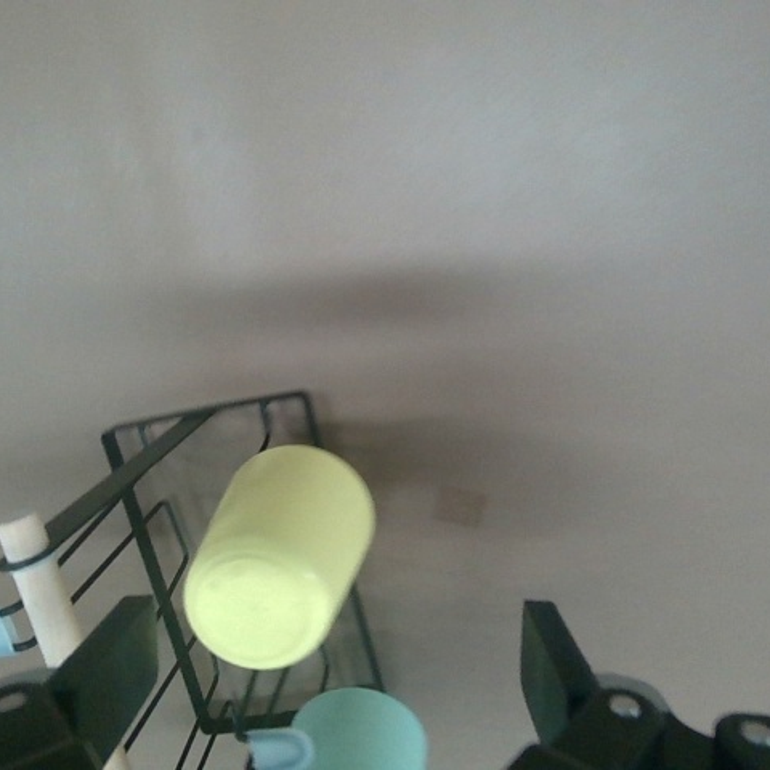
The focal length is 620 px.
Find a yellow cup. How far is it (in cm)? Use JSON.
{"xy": [278, 554], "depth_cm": 22.7}
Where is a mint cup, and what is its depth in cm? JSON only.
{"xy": [358, 730], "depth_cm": 34.2}
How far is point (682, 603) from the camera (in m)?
0.380
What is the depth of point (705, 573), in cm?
37.4
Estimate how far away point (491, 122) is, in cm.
31.9
